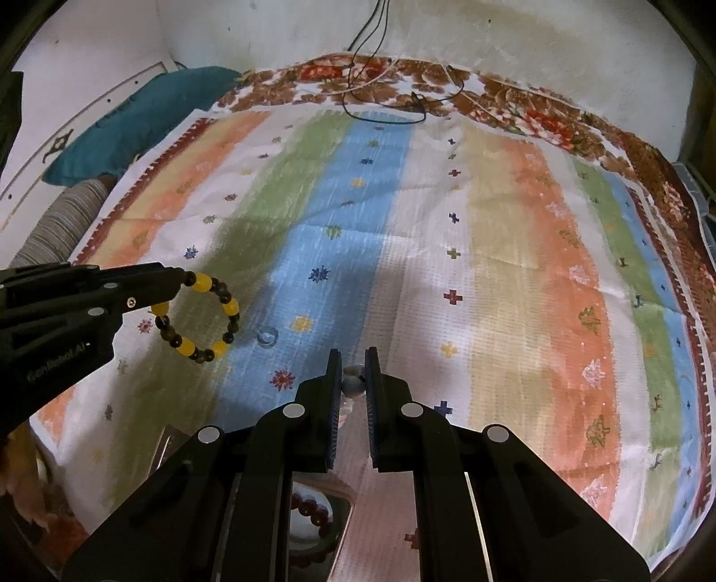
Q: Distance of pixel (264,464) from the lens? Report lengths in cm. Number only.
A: 5.6
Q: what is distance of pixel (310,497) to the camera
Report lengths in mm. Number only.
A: 169
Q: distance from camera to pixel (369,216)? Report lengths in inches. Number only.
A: 13.0
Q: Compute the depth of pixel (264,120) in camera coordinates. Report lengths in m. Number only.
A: 0.524
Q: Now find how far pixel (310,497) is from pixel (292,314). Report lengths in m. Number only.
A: 0.171
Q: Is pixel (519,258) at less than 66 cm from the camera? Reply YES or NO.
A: YES
